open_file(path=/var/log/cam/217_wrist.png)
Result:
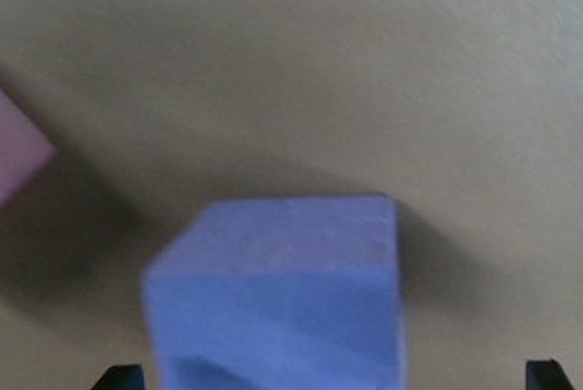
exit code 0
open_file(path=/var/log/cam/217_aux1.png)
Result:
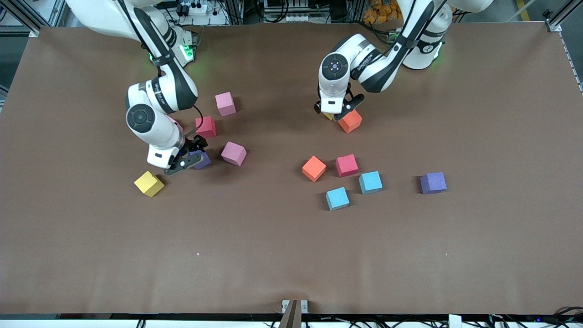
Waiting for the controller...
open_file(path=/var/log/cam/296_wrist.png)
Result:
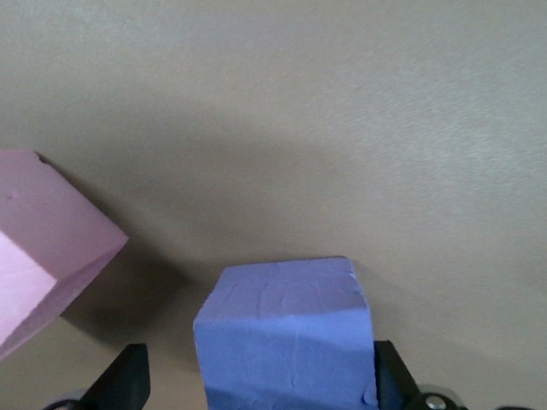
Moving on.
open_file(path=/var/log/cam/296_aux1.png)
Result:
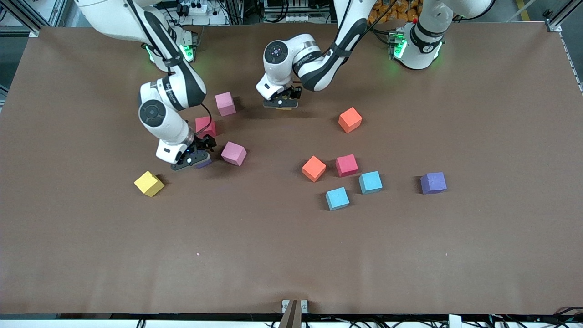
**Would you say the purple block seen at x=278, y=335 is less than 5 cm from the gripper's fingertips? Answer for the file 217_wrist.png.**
yep

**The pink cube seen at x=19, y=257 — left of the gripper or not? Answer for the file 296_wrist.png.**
yep

